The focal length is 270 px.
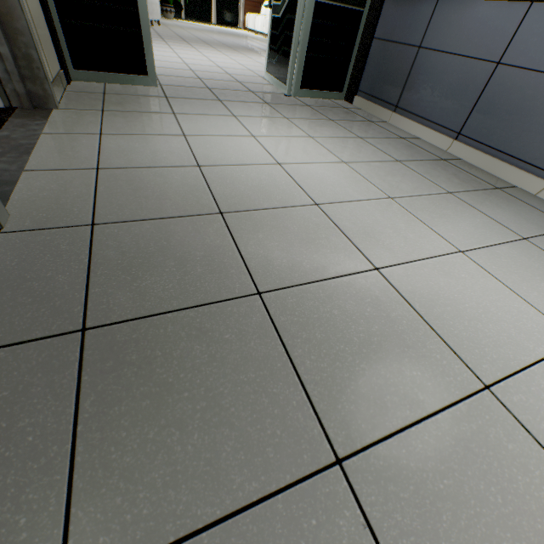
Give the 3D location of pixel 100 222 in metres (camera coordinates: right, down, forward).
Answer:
(-0.67, -0.19, 1.06)

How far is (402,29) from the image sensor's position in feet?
8.75

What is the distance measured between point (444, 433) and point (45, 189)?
166cm

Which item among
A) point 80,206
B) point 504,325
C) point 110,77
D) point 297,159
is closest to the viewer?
point 504,325

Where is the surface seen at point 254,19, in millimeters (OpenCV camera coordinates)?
(-730, -10554, 11391)

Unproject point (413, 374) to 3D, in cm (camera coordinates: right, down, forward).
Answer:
(40, 29, 76)

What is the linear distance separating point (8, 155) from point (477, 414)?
2156 millimetres

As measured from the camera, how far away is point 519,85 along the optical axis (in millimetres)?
1932

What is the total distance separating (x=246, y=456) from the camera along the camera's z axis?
570 mm

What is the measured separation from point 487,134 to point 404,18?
4.95 ft

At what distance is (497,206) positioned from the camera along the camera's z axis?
1.70 m

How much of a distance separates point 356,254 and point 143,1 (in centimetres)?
290

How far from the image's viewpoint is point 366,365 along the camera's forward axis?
0.76m

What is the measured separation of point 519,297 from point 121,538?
1.42 m

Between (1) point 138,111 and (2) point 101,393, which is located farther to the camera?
(1) point 138,111

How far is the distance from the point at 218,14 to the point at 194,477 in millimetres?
17119

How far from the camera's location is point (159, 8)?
307 inches

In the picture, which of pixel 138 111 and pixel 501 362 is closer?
pixel 501 362

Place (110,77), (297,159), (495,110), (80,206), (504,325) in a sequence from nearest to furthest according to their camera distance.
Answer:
(504,325) < (80,206) < (297,159) < (495,110) < (110,77)

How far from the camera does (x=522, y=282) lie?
1.15 metres

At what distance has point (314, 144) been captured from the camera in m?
2.09

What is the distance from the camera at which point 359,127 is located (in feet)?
8.69

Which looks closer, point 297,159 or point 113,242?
point 113,242
